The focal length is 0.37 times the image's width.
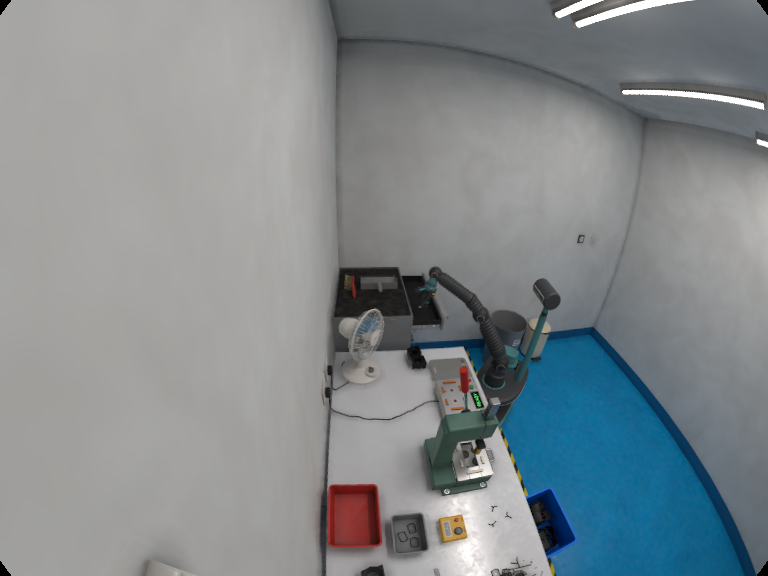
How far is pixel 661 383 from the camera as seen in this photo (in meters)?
1.735

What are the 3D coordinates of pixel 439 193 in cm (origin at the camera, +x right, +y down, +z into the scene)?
(42.0, -71.4, 203.8)

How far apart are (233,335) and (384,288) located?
1563 mm

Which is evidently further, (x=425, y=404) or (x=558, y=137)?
(x=558, y=137)

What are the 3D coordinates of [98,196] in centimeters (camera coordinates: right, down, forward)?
(-19.1, -6.1, 11.4)

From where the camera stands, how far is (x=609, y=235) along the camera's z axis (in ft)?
7.551

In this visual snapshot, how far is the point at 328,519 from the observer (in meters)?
0.728

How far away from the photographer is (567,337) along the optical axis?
2.916 meters

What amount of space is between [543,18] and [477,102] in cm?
91.9

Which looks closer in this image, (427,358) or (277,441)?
(277,441)

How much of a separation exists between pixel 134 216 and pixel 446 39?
6.904ft

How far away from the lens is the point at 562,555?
3.071ft

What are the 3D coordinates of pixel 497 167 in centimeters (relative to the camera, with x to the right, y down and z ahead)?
(88.5, -93.9, 195.6)

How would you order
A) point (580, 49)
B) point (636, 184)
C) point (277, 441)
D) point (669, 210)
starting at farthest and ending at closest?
point (636, 184) > point (669, 210) > point (580, 49) > point (277, 441)

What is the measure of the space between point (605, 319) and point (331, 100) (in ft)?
11.712

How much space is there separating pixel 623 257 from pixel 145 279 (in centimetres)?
363.8

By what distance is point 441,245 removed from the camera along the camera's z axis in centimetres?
224.7

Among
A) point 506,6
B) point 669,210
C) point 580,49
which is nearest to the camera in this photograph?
point 506,6

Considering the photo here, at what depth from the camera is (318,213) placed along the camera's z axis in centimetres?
116.2

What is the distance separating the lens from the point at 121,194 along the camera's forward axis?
0.450 feet

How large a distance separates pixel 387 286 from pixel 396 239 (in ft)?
1.582

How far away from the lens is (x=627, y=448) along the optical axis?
1509mm
